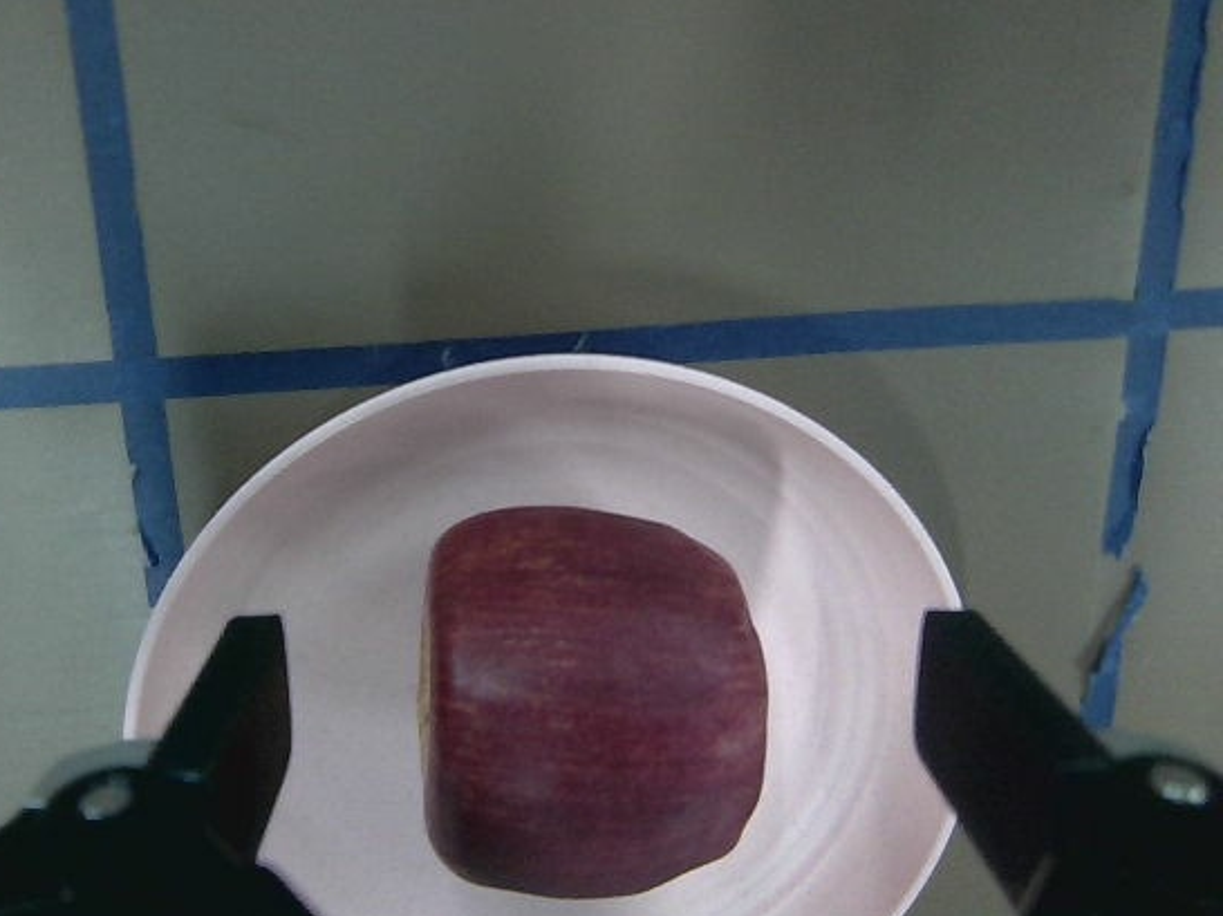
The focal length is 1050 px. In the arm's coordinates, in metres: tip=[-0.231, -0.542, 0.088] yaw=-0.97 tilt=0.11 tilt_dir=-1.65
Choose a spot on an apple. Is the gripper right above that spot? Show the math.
Apple: at (596, 704)
Where the gripper would land: (564, 505)
Offset right in the picture ~ 0.002 m
Offset up in the picture ~ -0.023 m
Picture right, in the arm's axes = (cos(yaw), sin(yaw)) = (cos(-0.97), sin(-0.97)) = (0.565, -0.825)
Picture up, in the arm's axes = (-sin(yaw), cos(yaw)) = (0.825, 0.565)
Move = offset right * picture right + offset up * picture up = 0.002 * (0.565, -0.825) + (-0.023) * (0.825, 0.565) = (-0.018, -0.015) m
Goal = tip + move = (-0.231, -0.542) + (-0.018, -0.015) = (-0.249, -0.557) m
Length of the move = sqrt((-0.018)**2 + (-0.015)**2) = 0.023 m
Lined up (within 0.02 m)? 0.023 >= 0.02, so no
